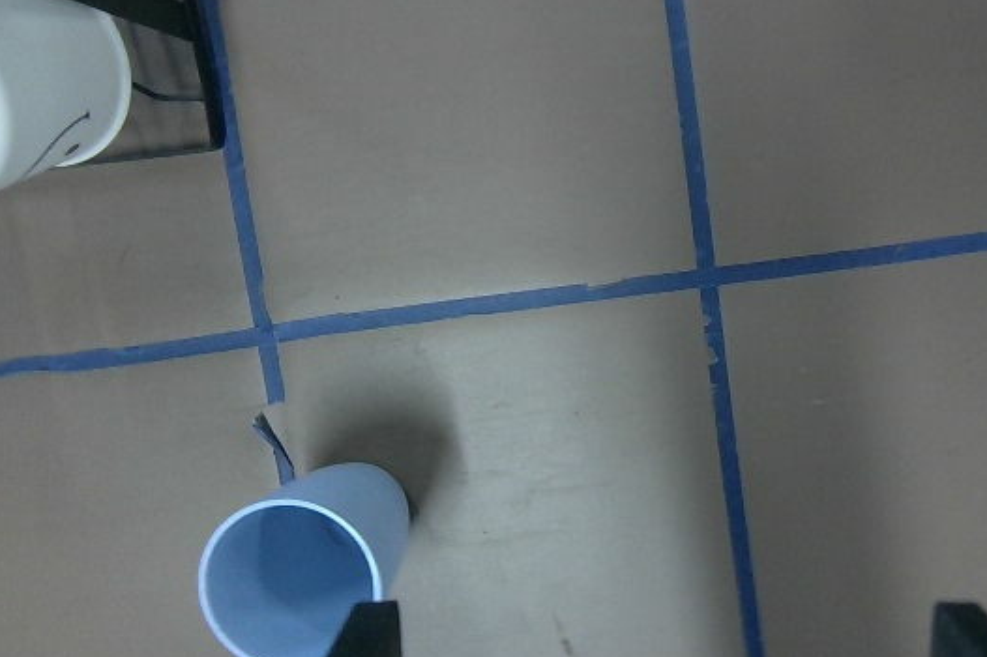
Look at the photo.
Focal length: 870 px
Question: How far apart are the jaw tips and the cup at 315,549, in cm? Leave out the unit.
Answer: 35.3

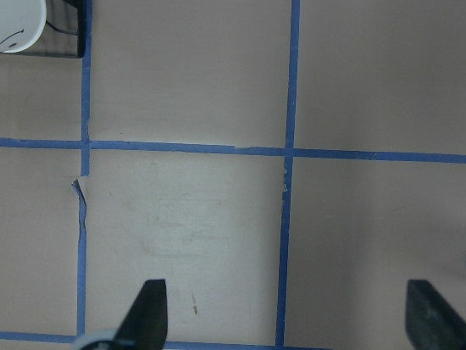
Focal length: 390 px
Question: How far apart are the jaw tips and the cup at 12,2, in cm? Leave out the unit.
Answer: 33.8

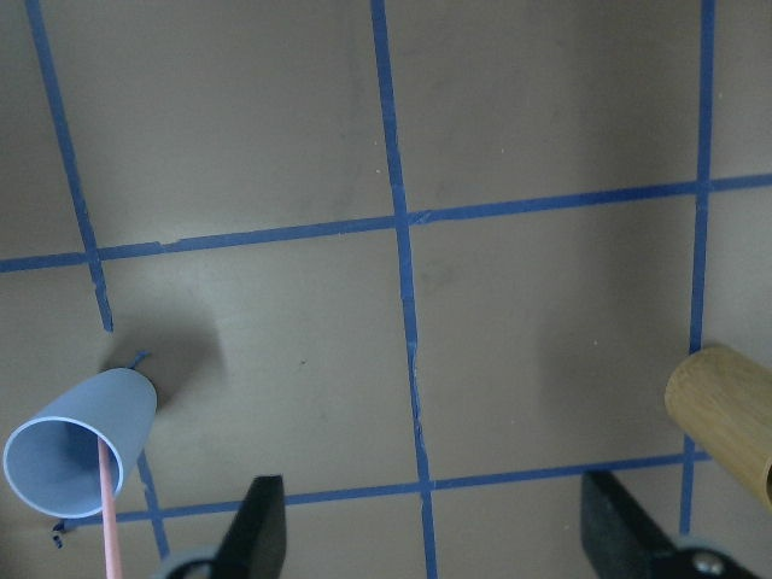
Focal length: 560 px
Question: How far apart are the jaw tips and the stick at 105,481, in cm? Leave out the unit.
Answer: 31.1

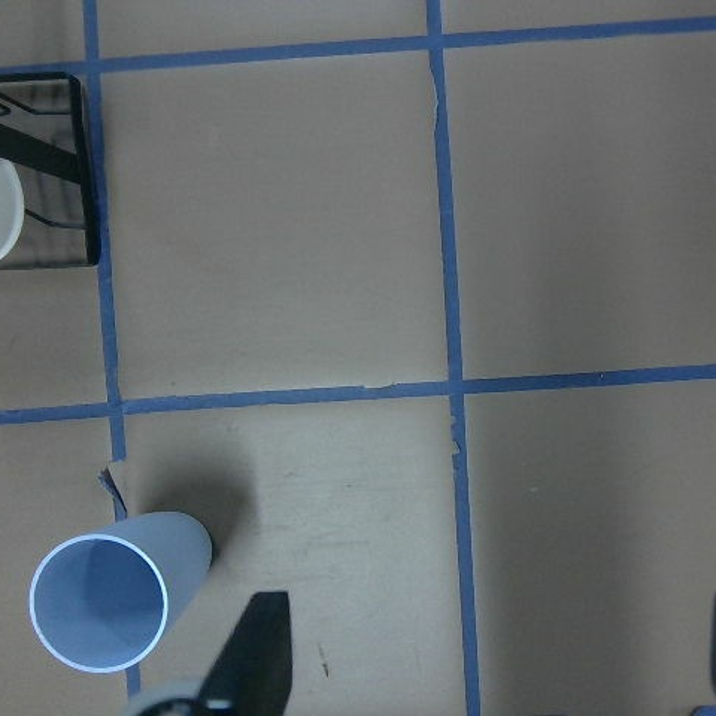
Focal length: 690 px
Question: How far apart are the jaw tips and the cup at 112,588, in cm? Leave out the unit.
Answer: 38.8

